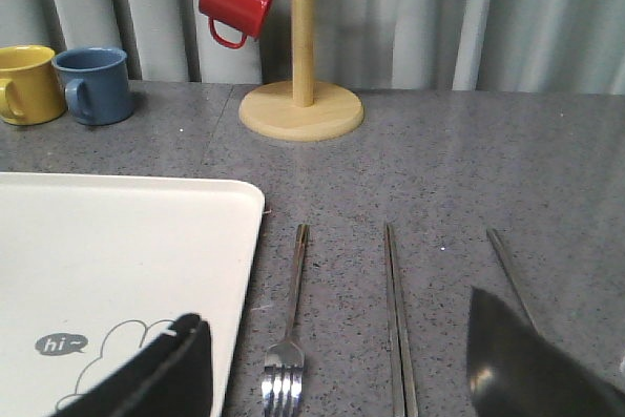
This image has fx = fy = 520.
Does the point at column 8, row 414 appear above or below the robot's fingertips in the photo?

Below.

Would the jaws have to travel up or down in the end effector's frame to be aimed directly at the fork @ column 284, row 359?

Down.

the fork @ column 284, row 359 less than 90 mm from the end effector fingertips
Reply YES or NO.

NO.

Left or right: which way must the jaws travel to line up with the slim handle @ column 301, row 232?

Left.

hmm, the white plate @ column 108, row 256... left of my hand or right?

Left.

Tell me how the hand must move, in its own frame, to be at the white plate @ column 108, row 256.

Left 177 mm, down 106 mm, forward 261 mm.

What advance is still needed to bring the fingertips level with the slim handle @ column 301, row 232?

298 mm.

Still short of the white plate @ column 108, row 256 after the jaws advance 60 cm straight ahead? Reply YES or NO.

NO.

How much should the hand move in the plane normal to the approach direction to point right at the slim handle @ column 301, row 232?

Left 31 mm, down 102 mm.

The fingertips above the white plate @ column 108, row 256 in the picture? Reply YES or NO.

NO.

